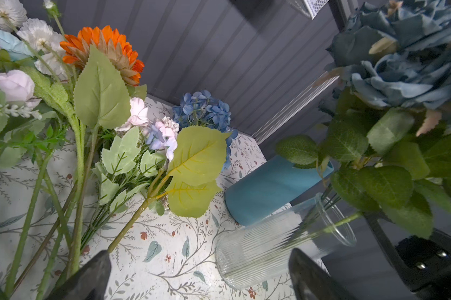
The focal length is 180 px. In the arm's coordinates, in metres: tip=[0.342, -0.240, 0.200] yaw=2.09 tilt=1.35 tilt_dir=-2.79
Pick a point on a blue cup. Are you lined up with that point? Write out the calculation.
Blue cup: pixel (270, 187)
Where the gripper would land if it went straight down: below the image
Gap right in the image ≈ 0.221 m
Gap up in the image ≈ 0.186 m
Image right, in the arm's axes = (cos(yaw), sin(yaw)) = (cos(2.09), sin(2.09)) = (-0.496, 0.868)
Image up, in the arm's axes = (-sin(yaw), cos(yaw)) = (-0.868, -0.496)
Move = gap right × image right + gap up × image up = 0.221 × (-0.496, 0.868) + 0.186 × (-0.868, -0.496) = (-0.271, 0.100) m
New position = tip + move = (0.342, -0.240) + (-0.271, 0.100) = (0.071, -0.140) m
Length of the move = √((-0.271)² + 0.100²) = 0.289 m
Lined up (within 0.02 m)? 0.289 ≥ 0.02, so no
